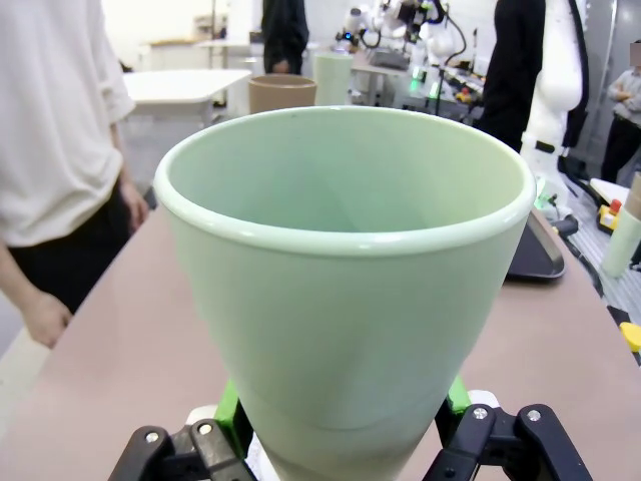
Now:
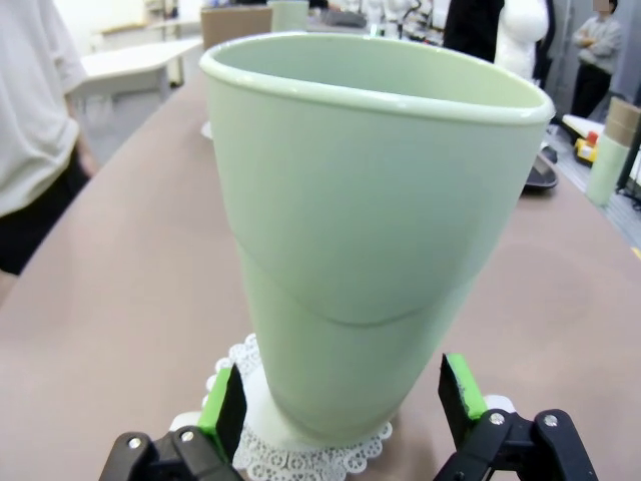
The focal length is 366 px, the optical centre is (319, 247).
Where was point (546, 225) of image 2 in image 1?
[544, 318]
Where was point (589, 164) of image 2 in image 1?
[610, 232]
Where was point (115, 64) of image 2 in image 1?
[160, 89]
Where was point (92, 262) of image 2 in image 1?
[136, 318]
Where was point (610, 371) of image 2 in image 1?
hidden
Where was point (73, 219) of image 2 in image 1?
[118, 271]
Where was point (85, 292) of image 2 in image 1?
[129, 347]
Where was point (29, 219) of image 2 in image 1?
[69, 246]
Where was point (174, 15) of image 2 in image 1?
[223, 35]
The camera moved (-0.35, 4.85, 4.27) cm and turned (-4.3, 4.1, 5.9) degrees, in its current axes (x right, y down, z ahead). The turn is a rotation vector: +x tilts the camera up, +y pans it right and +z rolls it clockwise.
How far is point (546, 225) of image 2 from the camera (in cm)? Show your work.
Same point in image 1: (544, 318)
Lens distortion: too large to triangulate
Estimated depth ≈ 31.6 cm
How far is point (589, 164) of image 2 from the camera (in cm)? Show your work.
Same point in image 1: (610, 232)
Lens distortion: too large to triangulate
Estimated depth ≈ 84.5 cm
